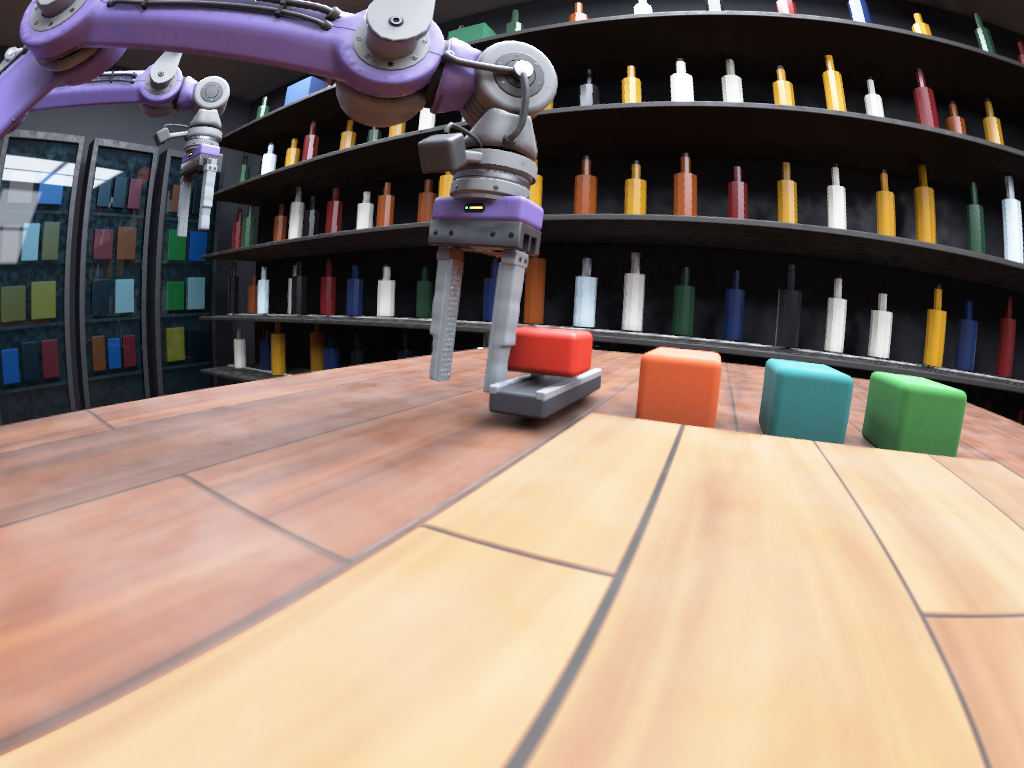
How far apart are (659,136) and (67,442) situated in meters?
2.16

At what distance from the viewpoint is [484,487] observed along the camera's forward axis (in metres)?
0.16

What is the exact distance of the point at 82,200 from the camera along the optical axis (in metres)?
2.18

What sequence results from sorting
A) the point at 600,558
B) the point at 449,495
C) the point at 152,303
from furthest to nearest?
the point at 152,303
the point at 449,495
the point at 600,558

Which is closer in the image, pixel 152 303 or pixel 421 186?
pixel 421 186

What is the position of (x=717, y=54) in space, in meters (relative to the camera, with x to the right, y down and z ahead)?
(0.929, -1.490, 1.606)

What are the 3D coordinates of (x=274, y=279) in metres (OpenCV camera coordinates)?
(-1.866, -0.821, 3.292)

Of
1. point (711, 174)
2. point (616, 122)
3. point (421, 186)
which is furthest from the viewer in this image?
point (421, 186)

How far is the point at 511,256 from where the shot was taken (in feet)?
1.10

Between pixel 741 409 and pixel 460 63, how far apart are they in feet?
1.34

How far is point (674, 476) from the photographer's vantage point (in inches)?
6.93

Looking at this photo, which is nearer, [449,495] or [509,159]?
[449,495]

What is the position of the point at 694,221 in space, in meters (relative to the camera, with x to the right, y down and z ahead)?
(0.648, -0.577, 1.507)

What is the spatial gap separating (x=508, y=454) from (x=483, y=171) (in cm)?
20.3

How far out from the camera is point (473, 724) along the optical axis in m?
0.06

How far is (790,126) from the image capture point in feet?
4.61

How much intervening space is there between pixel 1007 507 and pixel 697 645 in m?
0.18

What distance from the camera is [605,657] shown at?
0.08 meters

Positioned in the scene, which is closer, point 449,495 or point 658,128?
point 449,495

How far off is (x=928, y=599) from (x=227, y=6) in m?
0.48

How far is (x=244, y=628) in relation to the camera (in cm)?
10.3

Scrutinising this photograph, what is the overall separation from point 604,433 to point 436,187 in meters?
2.66

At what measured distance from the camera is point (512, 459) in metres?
0.27
